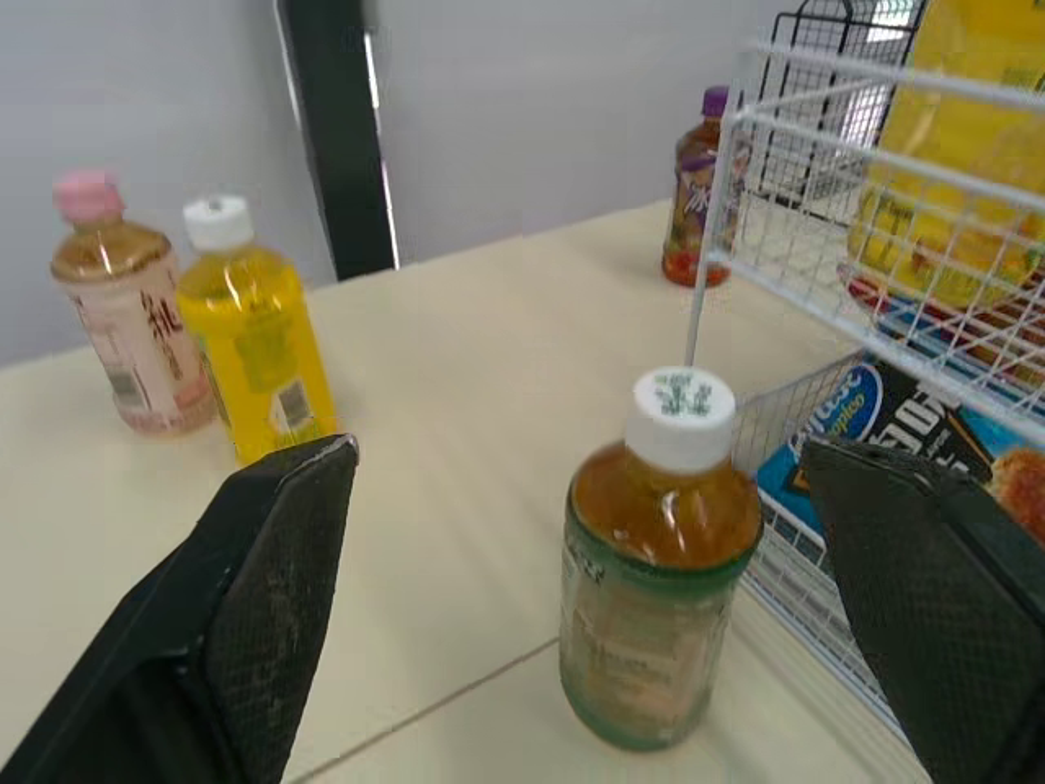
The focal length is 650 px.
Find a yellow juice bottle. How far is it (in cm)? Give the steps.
Location: (240, 294)
Endpoints: (198, 341), (304, 302)
Size in pixels = sqrt((304 - 198)^2 + (341 - 302)^2) = 113 px
Actual size ≈ 5.5 cm
Depth = focal length * actual size / size in pixels = 650 * 5.5 / 113 = 31.6 cm
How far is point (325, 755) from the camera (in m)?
0.255
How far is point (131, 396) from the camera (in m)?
0.386
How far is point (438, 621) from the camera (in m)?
0.304
